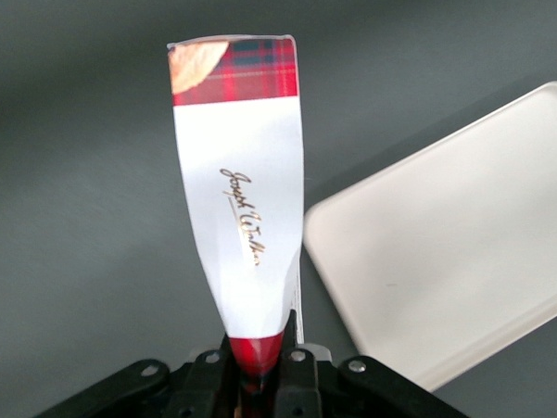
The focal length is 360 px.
From where the camera stands, is the surface at 270,69 or the surface at 550,86 closer? Answer: The surface at 270,69
depth from camera for the surface at 423,124
Report lengths in centimetres. Answer: ~42.2 cm
Give me the range from the camera to the surface at 338,409. Report lengths in centimetres. Answer: ~10.6 cm
How far off is the surface at 338,409 from the surface at 270,69? Report lengths in centimetres. Answer: ~10.6 cm
What's the distance from my viewpoint to the surface at 111,82? Report lengths in centimetres. Answer: ~39.9 cm
Judging from the image, how far is the surface at 487,313 from the surface at 111,82? Report lengths in centimetres. Answer: ~51.8 cm
How far is the surface at 487,313 from where the picture was taken? Report lengths in centimetres. Answer: ~43.3 cm
